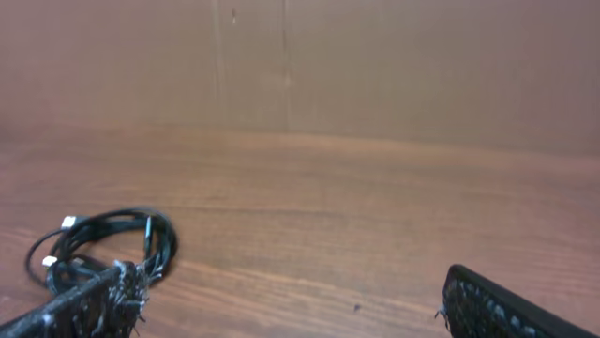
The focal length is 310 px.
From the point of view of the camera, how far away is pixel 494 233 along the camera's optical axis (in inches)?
14.55

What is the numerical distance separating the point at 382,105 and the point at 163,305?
0.487 m

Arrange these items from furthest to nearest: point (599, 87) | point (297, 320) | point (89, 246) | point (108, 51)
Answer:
point (108, 51)
point (599, 87)
point (89, 246)
point (297, 320)

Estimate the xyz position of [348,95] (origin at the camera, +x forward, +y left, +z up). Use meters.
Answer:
(0.592, -0.099, 0.141)

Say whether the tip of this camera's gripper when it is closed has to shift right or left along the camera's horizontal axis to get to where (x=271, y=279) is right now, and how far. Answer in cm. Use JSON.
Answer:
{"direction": "left", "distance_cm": 2.7}

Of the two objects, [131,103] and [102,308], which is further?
[131,103]

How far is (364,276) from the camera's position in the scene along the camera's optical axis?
0.315 m

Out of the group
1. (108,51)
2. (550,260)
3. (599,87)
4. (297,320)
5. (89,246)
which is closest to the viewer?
(297,320)

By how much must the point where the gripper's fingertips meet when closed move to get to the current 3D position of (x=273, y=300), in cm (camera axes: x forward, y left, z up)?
(19.8, 2.3, -9.4)

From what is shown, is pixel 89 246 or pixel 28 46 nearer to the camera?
pixel 89 246

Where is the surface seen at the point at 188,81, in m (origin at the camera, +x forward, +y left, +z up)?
(0.655, 0.234, 0.186)

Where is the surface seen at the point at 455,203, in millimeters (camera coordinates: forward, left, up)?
(425, -222, -50)

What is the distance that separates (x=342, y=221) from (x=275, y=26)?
15.21 inches

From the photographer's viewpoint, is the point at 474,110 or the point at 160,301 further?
the point at 474,110

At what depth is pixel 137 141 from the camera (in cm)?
63.0

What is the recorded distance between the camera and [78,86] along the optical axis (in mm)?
728

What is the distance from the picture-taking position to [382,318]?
274mm

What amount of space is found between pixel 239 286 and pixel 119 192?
277 millimetres

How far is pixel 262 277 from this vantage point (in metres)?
0.316

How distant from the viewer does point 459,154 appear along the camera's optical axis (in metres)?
0.554

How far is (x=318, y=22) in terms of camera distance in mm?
544

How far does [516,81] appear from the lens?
516 millimetres

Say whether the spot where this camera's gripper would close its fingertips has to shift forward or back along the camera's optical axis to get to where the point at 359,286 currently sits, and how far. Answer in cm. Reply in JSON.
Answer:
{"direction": "forward", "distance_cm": 21.0}

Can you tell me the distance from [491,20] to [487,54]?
0.053 metres

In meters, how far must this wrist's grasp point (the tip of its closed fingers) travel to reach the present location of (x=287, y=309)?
0.213

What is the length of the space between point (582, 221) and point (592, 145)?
0.244 metres

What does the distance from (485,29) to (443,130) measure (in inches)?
7.13
